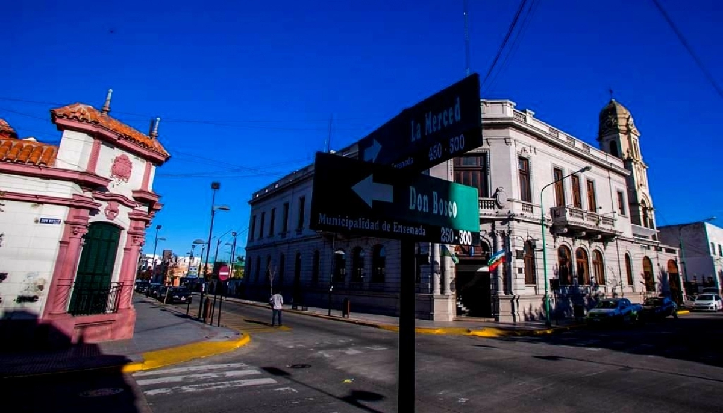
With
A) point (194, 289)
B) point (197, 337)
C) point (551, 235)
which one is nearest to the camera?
point (197, 337)

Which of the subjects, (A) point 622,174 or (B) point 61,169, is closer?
(B) point 61,169

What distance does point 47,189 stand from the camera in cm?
1045

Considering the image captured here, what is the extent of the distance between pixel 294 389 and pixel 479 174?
2103 cm

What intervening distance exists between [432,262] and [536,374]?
570 inches

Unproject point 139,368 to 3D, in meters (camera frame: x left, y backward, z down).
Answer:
(5.29, -8.60, 3.85)

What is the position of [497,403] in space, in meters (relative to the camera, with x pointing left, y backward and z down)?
(-2.39, -6.32, 3.45)

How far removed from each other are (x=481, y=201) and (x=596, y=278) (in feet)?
45.5

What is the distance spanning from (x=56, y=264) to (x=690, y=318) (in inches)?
1532

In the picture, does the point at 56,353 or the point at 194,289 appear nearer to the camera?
the point at 56,353

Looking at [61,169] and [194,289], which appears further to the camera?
[194,289]

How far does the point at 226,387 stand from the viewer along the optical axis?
23.3ft

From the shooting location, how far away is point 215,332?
14383 millimetres

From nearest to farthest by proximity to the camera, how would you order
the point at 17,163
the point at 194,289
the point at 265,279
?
the point at 17,163
the point at 265,279
the point at 194,289

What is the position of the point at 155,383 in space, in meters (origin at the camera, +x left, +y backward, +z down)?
(4.24, -7.44, 3.64)

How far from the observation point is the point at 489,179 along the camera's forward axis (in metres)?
24.5

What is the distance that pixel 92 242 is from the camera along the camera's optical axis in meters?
11.5

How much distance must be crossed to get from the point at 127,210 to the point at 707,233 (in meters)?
65.8

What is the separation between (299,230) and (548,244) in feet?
76.9

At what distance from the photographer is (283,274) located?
131ft

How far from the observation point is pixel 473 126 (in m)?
2.82

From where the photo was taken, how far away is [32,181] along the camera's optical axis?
10.4 m

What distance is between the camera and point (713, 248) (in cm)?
4944
